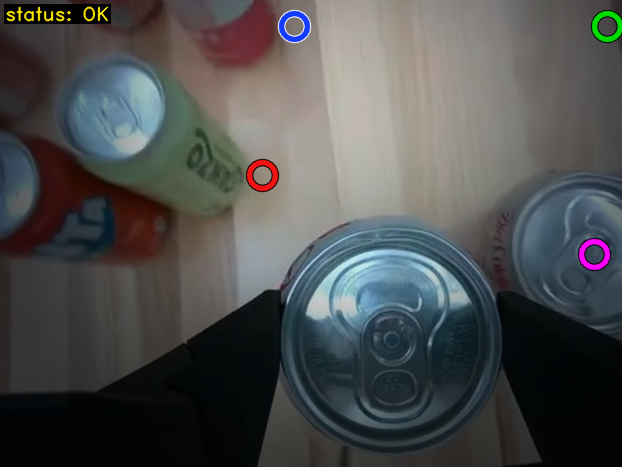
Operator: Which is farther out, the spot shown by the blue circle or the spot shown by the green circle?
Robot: The spot shown by the blue circle.
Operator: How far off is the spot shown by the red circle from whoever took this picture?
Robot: 31.8 centimeters.
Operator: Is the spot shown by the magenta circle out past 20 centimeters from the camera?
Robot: No.
